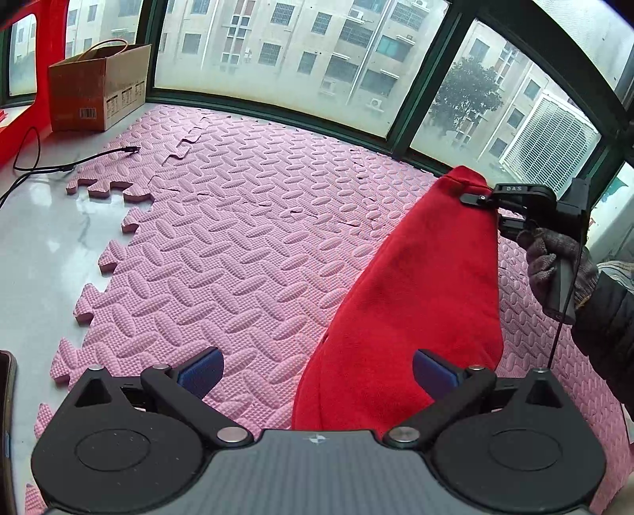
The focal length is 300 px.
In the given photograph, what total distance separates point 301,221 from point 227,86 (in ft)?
1.429

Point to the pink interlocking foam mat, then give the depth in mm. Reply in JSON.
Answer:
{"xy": [237, 237], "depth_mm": 284}

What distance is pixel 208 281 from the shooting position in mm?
240

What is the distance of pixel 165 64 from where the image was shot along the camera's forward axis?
17.84 inches

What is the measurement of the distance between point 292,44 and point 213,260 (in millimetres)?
501

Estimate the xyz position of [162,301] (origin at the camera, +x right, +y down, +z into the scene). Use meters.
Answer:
(-0.125, 0.017, 0.212)

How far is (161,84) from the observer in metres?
0.488

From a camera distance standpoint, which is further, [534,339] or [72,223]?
[534,339]

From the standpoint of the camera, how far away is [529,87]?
1.503 ft

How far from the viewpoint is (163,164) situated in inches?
13.08

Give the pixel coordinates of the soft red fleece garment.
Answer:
(416,297)

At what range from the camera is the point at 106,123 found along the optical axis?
36.0 cm

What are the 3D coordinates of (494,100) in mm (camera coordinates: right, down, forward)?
(414, -423, 508)

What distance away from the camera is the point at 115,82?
0.328m

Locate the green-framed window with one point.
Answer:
[432, 98]

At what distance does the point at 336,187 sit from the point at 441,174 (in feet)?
1.157

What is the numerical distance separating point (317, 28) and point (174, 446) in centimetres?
65.6

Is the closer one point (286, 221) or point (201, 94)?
point (286, 221)

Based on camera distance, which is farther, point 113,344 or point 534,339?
point 534,339

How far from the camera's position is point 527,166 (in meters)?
0.630

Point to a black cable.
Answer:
(54, 168)

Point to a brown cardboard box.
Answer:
(98,91)
